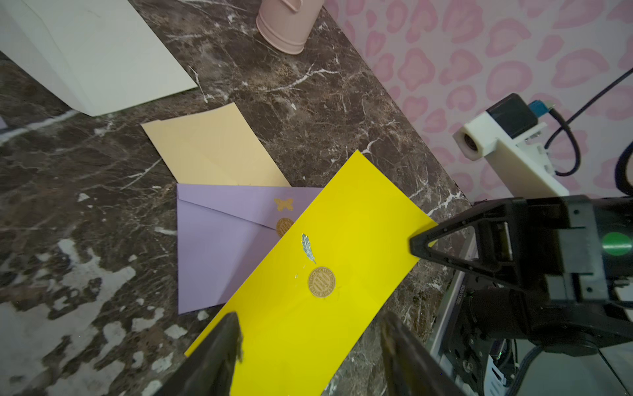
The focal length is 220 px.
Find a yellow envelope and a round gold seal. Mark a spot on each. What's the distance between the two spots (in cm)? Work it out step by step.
Yellow envelope: at (308, 301), depth ≈ 19.9 cm
Round gold seal: at (321, 281), depth ≈ 20.2 cm
Offset across the image ≈ 2.0 cm
Depth offset = 20.2 − 19.9 = 0.3 cm
Total distance = √(offset across the image² + depth offset²) = √(2.0² + 0.3²) = 2.0 cm
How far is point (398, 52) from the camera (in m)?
0.56
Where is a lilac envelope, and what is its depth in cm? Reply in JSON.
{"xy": [229, 217], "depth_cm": 23.0}
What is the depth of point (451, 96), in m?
0.52
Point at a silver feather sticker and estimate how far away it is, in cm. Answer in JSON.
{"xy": [304, 237], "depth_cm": 20.4}
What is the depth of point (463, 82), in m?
0.50
